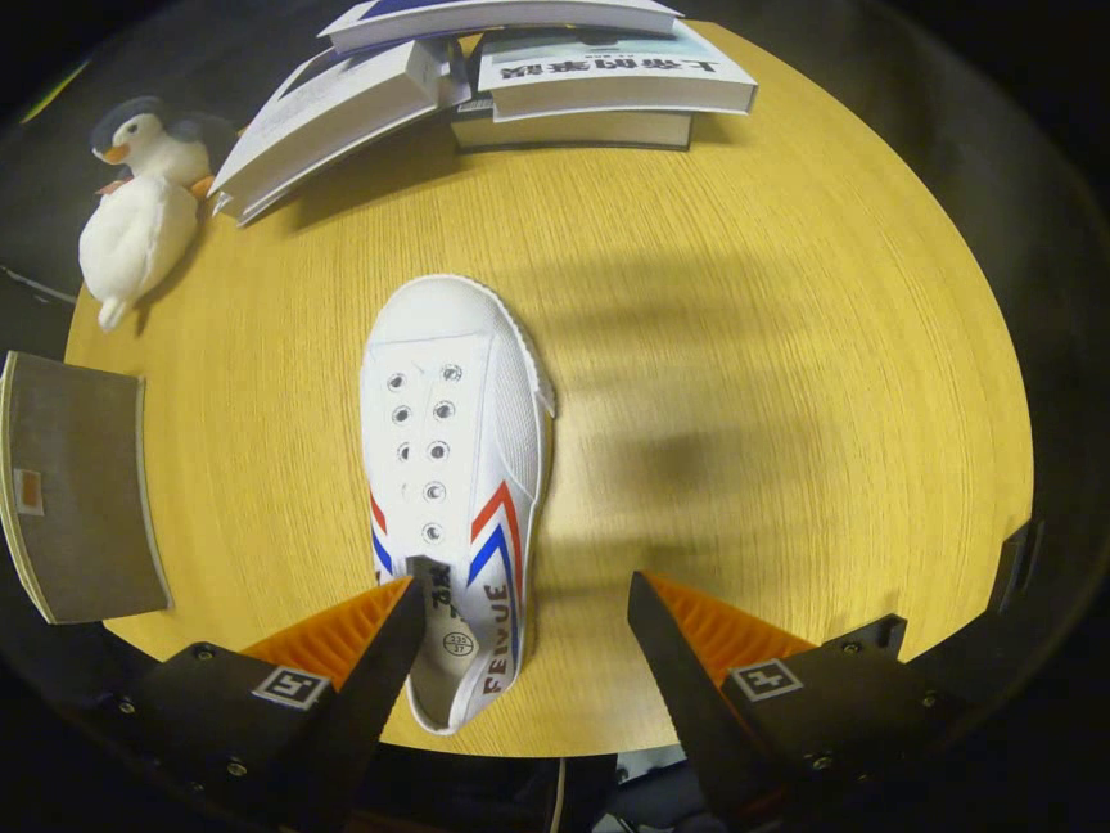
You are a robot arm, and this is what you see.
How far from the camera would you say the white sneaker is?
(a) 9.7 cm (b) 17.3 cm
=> (b) 17.3 cm
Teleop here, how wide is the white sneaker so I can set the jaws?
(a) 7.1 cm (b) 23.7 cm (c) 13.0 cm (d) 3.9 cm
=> (a) 7.1 cm
